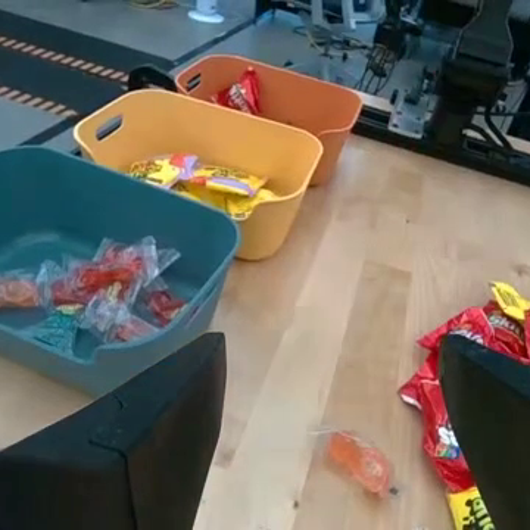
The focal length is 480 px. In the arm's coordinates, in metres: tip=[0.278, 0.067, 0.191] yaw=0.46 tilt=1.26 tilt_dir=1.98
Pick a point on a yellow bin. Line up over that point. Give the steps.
Yellow bin: at (171, 124)
Spot straight below the gripper: below the image
Offset right in the image: about -0.125 m
Offset up in the image: about 0.410 m
Image right, in the arm's axes = (cos(yaw), sin(yaw)) = (cos(0.46), sin(0.46)) = (0.896, 0.444)
Image up, in the arm's axes = (-sin(yaw), cos(yaw)) = (-0.444, 0.896)
Move = offset right * image right + offset up * image up = -0.125 * (0.896, 0.444) + 0.410 * (-0.444, 0.896) = (-0.294, 0.312) m
Target = tip + move = (0.278, 0.067) + (-0.294, 0.312) = (-0.016, 0.379) m
Length of the move = sqrt((-0.294)^2 + 0.312^2) = 0.429 m
Lined up already (within 0.02 m)? 0.429 >= 0.02, so no
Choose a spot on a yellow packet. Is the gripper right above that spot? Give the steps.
Yellow packet: at (516, 304)
Spot straight below the gripper: below the image
Offset right in the image: about 0.207 m
Offset up in the image: about 0.230 m
Image right, in the arm's axes = (cos(yaw), sin(yaw)) = (cos(0.46), sin(0.46)) = (0.896, 0.444)
Image up, in the arm's axes = (-sin(yaw), cos(yaw)) = (-0.444, 0.896)
Move = offset right * image right + offset up * image up = 0.207 * (0.896, 0.444) + 0.230 * (-0.444, 0.896) = (0.083, 0.298) m
Target = tip + move = (0.278, 0.067) + (0.083, 0.298) = (0.361, 0.365) m
Length of the move = sqrt(0.083^2 + 0.298^2) = 0.309 m
Lined up (within 0.02 m)? 0.309 >= 0.02, so no
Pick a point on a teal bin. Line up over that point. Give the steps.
Teal bin: at (27, 208)
Spot straight below the gripper: below the image
Offset right in the image: about -0.208 m
Offset up in the image: about 0.255 m
Image right, in the arm's axes = (cos(yaw), sin(yaw)) = (cos(0.46), sin(0.46)) = (0.896, 0.444)
Image up, in the arm's axes = (-sin(yaw), cos(yaw)) = (-0.444, 0.896)
Move = offset right * image right + offset up * image up = -0.208 * (0.896, 0.444) + 0.255 * (-0.444, 0.896) = (-0.300, 0.136) m
Target = tip + move = (0.278, 0.067) + (-0.300, 0.136) = (-0.022, 0.203) m
Length of the move = sqrt((-0.300)^2 + 0.136^2) = 0.329 m
Lined up already (within 0.02 m)? 0.329 >= 0.02, so no
